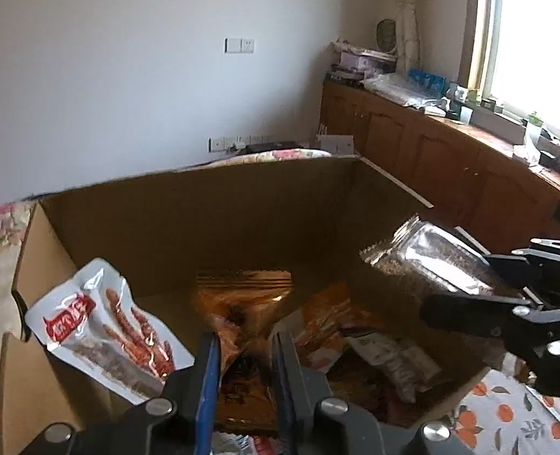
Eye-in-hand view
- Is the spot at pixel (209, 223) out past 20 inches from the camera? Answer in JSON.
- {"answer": false}
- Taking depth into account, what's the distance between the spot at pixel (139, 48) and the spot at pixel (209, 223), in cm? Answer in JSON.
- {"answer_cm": 158.4}
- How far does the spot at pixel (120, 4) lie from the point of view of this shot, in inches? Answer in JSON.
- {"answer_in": 48.7}
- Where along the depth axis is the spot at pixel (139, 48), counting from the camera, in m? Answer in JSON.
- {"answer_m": 1.417}
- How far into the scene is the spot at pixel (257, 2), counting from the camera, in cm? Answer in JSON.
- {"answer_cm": 156.9}
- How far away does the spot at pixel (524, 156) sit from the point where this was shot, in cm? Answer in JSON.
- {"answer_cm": 104.2}
